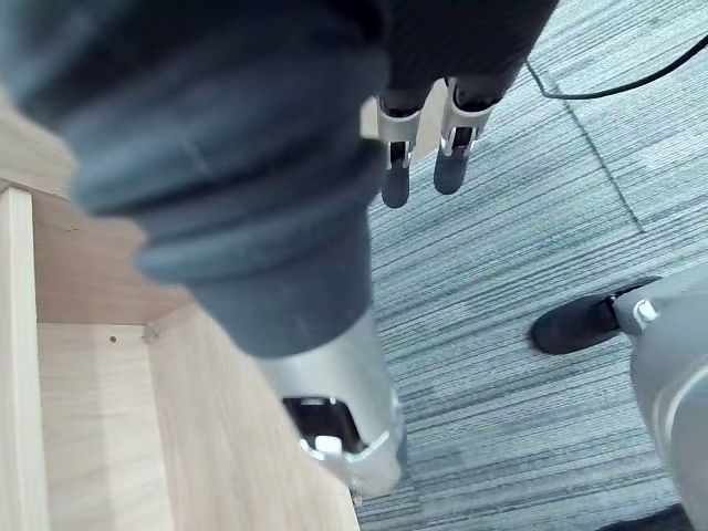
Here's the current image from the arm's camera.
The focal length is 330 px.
**From the camera, how far is the point at 343,313?**
6.9 cm.

**Can you tell me whether the point at 319,399 or the point at 677,108 is closer to the camera?**
The point at 319,399.

**Find the depth of the point at 293,341.**
6.7 cm.

**Is the camera closer to the point at 30,462 than to the point at 591,117? Answer yes or no.**
Yes.

**How far into the scene is the point at 678,73, counting from the camera?**
49.5 cm.

